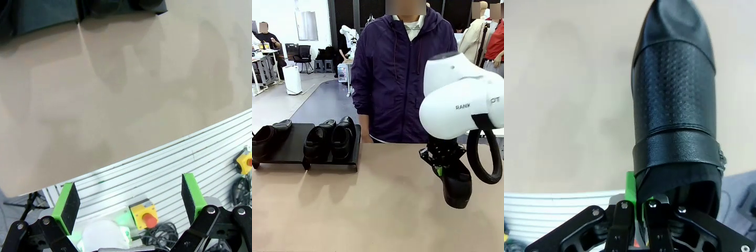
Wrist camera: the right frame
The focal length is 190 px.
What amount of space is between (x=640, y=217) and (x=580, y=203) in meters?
0.469

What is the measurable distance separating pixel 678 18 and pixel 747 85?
294mm

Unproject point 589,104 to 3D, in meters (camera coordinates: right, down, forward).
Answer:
(-0.067, -0.035, 0.311)

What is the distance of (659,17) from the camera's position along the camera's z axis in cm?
12.8

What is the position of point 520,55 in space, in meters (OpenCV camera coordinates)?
(-0.186, -0.119, 0.271)

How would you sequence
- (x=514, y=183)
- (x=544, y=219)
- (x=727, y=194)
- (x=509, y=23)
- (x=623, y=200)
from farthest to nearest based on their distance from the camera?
1. (x=727, y=194)
2. (x=544, y=219)
3. (x=514, y=183)
4. (x=509, y=23)
5. (x=623, y=200)

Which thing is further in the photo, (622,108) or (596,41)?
(622,108)

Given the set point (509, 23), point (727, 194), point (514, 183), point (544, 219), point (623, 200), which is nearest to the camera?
point (623, 200)

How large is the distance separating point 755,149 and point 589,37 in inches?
16.82

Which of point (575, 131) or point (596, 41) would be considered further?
point (575, 131)

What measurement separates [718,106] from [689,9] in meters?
0.247

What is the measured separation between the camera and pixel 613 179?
35.5 centimetres

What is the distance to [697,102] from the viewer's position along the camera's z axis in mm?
119

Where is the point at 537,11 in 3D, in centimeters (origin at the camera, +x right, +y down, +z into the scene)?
(-15.7, -19.3, 25.3)

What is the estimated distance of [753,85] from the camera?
340mm

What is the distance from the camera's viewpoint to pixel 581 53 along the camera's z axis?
0.286 metres

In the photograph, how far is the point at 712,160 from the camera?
0.107m

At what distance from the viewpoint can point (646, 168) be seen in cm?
11.6

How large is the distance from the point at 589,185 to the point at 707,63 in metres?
0.308

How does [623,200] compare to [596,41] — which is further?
[596,41]

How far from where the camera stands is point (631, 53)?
29.6 cm

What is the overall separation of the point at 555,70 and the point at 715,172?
0.912 ft

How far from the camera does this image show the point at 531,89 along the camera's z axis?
0.950ft
